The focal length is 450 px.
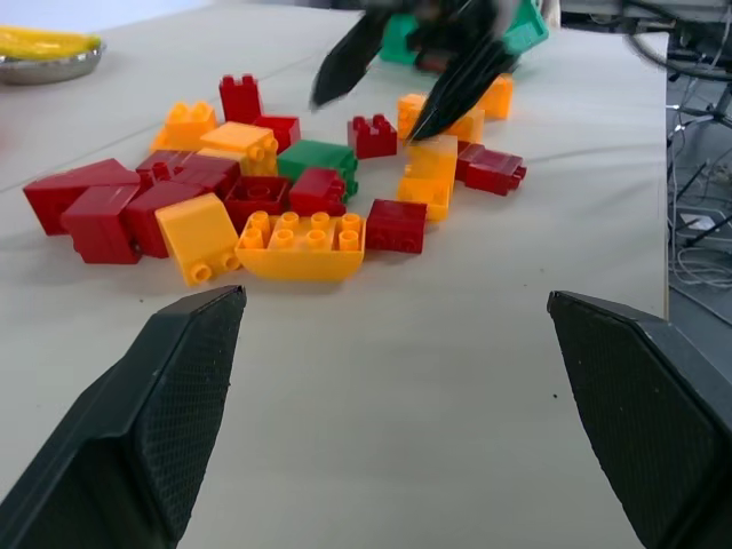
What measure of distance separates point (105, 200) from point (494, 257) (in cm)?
20.4

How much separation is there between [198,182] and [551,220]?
206 mm

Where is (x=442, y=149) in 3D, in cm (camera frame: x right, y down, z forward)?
(4.6, -7.7, 27.3)

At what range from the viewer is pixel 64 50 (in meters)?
0.499

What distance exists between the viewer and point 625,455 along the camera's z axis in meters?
0.074

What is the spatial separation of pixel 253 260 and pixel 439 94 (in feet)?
0.455

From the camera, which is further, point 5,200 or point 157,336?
point 5,200

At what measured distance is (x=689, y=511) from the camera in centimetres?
6.1

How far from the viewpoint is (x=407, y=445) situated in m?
0.155

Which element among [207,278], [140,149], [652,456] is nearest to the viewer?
[652,456]

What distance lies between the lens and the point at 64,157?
339 millimetres

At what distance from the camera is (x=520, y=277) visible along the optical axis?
0.759 ft

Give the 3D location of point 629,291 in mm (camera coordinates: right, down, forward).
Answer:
(133, 7, 226)

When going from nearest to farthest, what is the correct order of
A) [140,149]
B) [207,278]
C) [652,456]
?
[652,456] < [207,278] < [140,149]

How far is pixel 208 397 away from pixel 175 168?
211 millimetres

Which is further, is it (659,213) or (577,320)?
(659,213)

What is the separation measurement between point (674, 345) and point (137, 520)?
83 millimetres

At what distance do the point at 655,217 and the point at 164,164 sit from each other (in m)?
0.298

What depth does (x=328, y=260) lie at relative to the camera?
214 mm

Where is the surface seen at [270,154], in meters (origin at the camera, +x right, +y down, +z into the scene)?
(-0.060, -0.077, 0.284)

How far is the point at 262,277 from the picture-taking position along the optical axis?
22.8 centimetres

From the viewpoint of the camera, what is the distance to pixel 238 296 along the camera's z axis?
0.329ft
